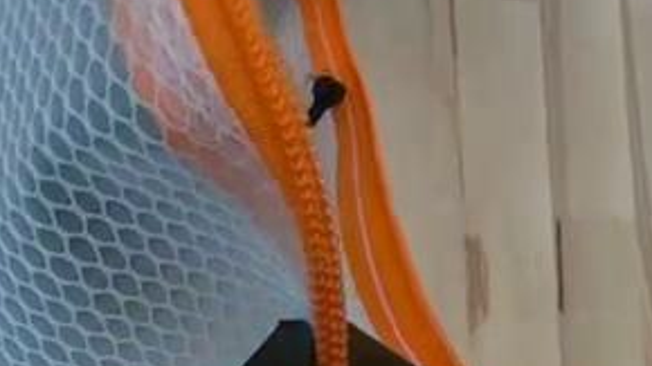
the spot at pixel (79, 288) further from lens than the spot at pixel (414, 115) No
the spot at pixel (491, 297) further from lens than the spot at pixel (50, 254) Yes
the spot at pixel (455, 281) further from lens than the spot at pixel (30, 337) Yes
